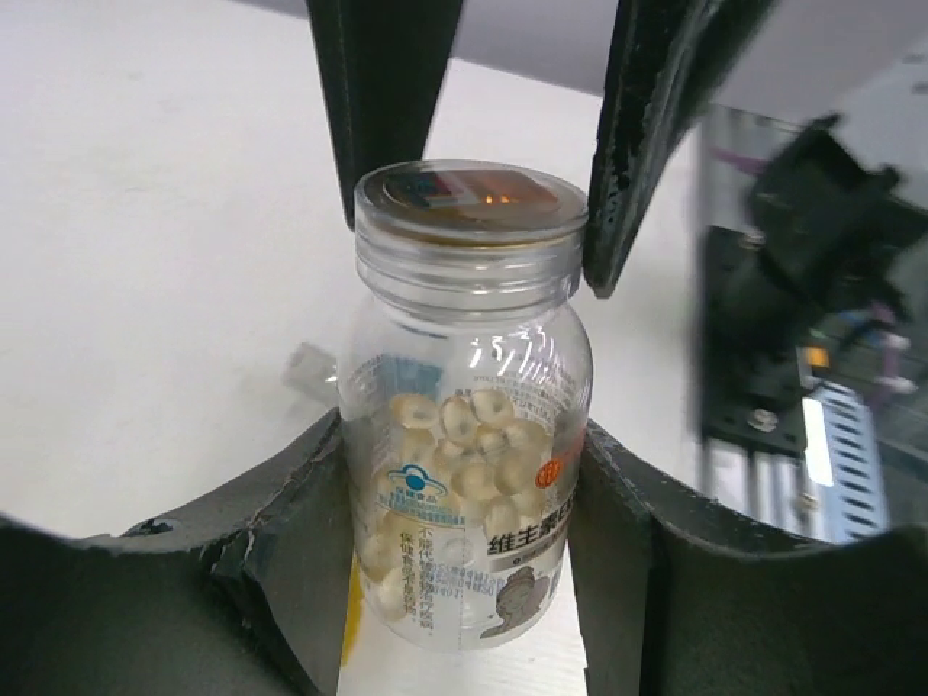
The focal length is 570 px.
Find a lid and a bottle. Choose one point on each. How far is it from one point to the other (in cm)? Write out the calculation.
Lid: at (482, 238), depth ≈ 7.8 cm
Bottle: at (466, 361), depth ≈ 8.7 cm
Gap in the image plane ≈ 1.7 cm
Depth gap = 8.7 − 7.8 = 0.9 cm
Distance = √(gap in the image plane² + depth gap²) = √(1.7² + 0.9²) = 1.9 cm
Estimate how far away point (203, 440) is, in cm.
31.3
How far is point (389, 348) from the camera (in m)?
0.090
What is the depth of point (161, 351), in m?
0.341
